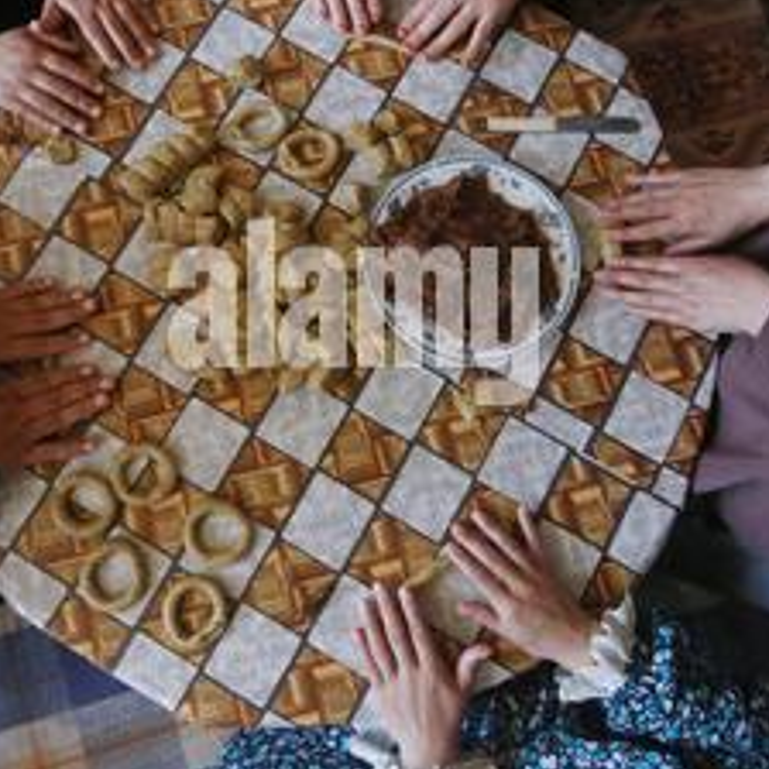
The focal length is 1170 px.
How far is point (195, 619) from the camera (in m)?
1.10
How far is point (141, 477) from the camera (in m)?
1.14
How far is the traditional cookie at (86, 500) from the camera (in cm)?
113.9
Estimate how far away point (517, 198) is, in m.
1.21
